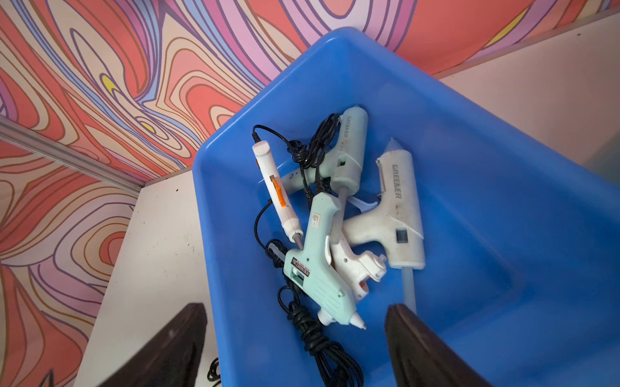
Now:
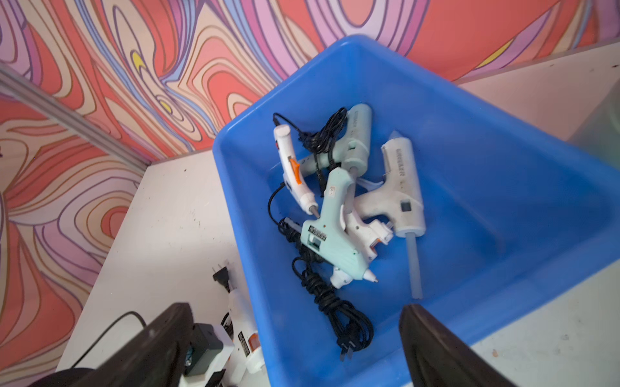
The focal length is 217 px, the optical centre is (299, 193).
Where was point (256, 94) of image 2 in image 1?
[239, 103]
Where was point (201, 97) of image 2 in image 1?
[182, 113]
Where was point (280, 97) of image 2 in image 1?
[261, 107]
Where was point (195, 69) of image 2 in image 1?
[170, 85]
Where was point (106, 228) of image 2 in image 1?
[105, 256]
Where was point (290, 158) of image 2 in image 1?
[272, 177]
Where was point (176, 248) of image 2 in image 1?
[171, 277]
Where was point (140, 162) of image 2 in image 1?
[134, 184]
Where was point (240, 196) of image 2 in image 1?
[224, 227]
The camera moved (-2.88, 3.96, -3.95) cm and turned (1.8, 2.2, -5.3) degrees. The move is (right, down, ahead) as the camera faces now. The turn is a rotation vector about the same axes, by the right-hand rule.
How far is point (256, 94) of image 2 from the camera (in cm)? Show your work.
In image 1: (239, 103)
Lens distortion: small, but non-square pixels can throw off triangulation
Estimated depth: about 49.8 cm
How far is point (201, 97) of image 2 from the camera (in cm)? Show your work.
In image 1: (182, 113)
Lens distortion: small, but non-square pixels can throw off triangulation
Estimated depth: about 51.8 cm
